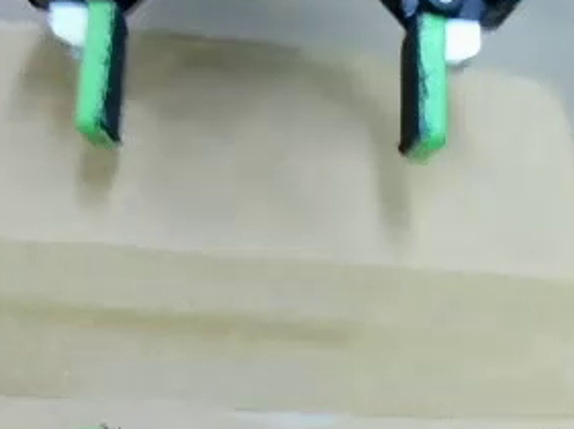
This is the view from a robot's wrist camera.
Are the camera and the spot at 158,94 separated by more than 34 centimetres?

no

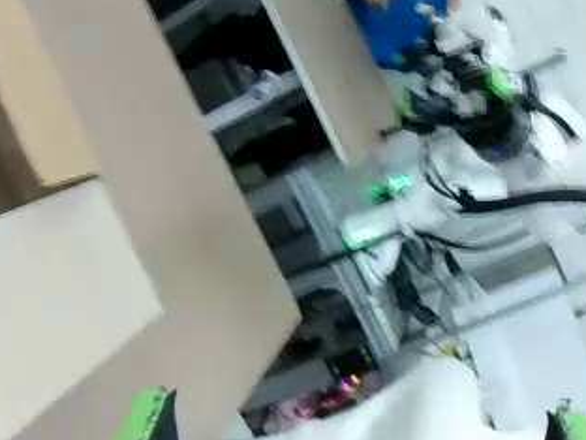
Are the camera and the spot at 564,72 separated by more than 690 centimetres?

no

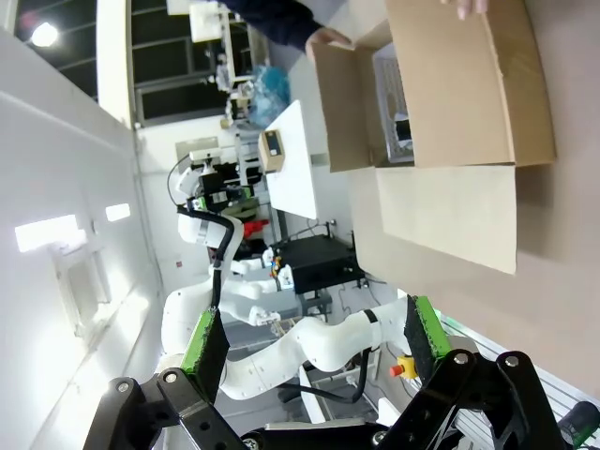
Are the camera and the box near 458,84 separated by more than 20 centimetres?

yes

